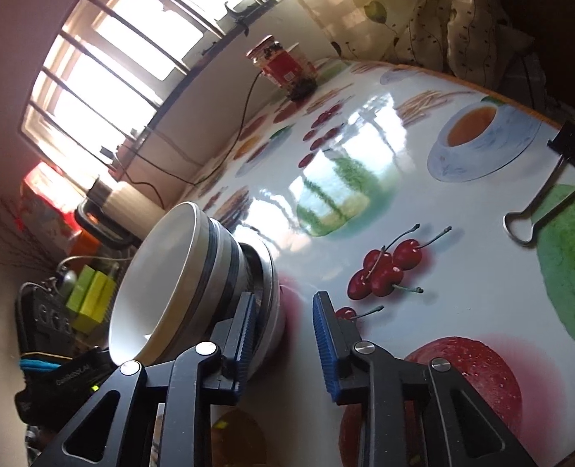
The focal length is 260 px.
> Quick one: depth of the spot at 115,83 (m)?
Roughly 0.531 m.
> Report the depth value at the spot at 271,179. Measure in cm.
About 30.1 cm.
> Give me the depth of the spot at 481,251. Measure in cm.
That's 9.5 cm.
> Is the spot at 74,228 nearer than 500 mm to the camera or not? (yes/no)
no
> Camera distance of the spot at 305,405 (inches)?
I'd estimate 4.5 in.
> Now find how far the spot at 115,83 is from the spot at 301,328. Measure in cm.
About 82.4 cm apart.
